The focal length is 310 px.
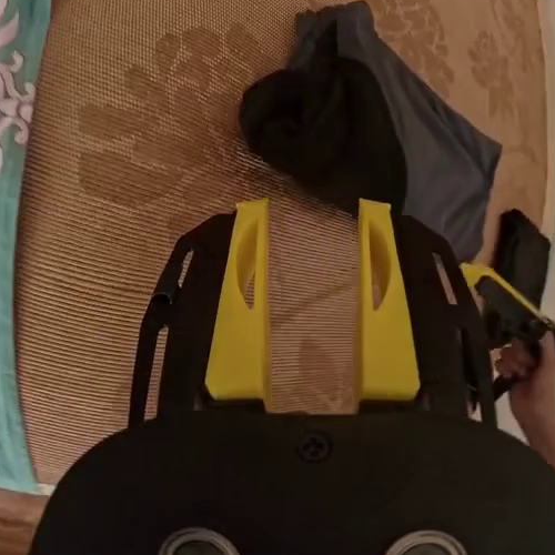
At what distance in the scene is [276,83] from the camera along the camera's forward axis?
0.177 metres

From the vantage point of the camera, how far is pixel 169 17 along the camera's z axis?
0.146 metres

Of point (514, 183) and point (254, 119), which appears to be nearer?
point (254, 119)

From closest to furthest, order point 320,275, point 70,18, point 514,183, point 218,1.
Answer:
point 70,18 → point 218,1 → point 320,275 → point 514,183

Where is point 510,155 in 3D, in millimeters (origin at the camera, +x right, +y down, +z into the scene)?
(416, -201, 429)

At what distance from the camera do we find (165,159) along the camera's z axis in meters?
0.173

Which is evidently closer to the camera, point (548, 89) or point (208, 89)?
point (208, 89)

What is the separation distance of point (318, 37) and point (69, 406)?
0.317 m

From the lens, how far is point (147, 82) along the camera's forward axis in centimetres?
15.4

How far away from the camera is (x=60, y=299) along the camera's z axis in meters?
0.158

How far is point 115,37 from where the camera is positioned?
136mm

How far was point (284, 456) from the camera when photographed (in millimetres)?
54

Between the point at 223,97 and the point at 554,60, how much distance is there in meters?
1.087

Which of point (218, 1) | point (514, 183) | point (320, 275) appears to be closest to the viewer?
point (218, 1)

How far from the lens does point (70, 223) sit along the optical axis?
15.3 centimetres

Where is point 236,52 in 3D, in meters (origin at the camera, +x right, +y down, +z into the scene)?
(-0.032, -0.149, 0.175)

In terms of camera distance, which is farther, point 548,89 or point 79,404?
point 548,89

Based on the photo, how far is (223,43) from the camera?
169 mm

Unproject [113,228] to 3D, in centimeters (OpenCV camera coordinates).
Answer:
(-9.4, -2.4, 16.6)

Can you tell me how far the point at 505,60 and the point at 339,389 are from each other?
62.7 cm

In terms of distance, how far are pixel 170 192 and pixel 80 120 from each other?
0.068 m

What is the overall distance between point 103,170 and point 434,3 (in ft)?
1.405

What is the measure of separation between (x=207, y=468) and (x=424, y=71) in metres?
0.388
